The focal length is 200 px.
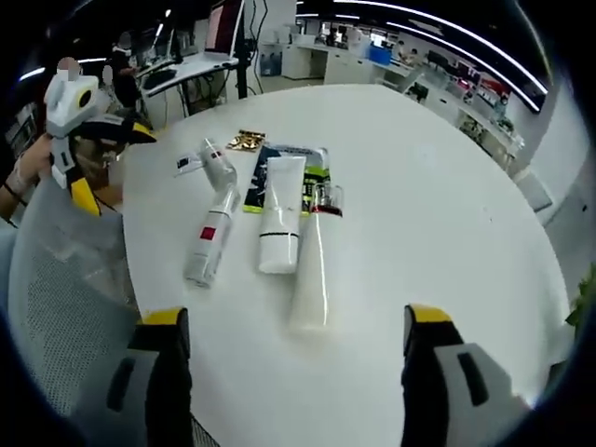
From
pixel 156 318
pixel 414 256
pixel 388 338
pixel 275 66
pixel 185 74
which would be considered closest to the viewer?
pixel 156 318

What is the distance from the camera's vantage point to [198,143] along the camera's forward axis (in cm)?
34.3

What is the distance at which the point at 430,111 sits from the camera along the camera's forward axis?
2.177ft

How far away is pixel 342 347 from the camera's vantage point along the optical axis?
16.0 cm

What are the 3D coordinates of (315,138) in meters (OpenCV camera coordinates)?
(0.038, -0.167, 0.364)

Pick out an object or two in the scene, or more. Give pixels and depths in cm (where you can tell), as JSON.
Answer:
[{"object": "gold foil wrapper", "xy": [245, 141], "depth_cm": 34.5}, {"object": "clear-capped long tube", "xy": [312, 265]}, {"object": "small clear sachet", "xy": [189, 162]}, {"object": "shorter tube", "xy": [217, 168], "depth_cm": 26.0}, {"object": "dark flat packet", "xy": [256, 189], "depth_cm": 27.0}, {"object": "red-labelled tube", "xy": [208, 244], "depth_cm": 18.5}]

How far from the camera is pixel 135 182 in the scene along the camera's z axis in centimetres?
27.6

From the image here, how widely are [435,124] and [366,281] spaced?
0.732m

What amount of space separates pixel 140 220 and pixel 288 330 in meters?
0.261

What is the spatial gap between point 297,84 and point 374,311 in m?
3.566

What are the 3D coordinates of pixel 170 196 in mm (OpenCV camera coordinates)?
(-194, -39, 257)

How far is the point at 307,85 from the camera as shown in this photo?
9.074 feet

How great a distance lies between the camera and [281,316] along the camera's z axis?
0.177m

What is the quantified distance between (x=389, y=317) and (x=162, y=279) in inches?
10.29

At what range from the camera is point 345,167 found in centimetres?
31.4

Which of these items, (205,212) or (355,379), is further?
(205,212)

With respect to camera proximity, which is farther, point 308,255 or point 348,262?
point 348,262

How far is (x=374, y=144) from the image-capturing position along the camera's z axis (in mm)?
370
